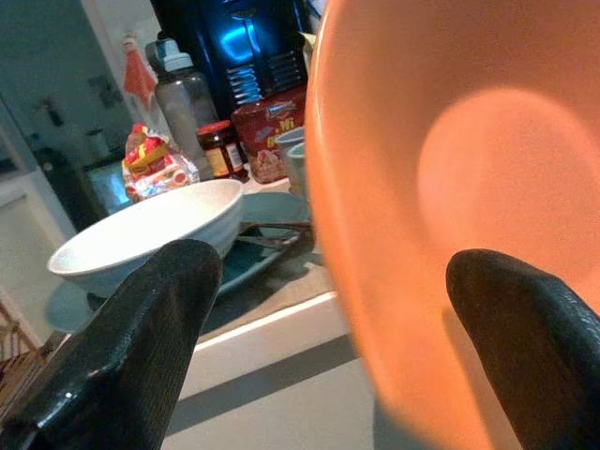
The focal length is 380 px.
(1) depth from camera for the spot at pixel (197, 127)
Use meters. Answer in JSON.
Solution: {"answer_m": 0.635}
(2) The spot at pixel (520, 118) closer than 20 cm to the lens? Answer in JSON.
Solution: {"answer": true}
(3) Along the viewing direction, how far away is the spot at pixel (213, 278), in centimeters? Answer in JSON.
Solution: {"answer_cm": 9.6}
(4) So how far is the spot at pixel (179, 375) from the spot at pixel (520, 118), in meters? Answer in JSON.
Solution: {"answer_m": 0.151}
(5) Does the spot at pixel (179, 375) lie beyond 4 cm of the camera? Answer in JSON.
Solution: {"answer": true}
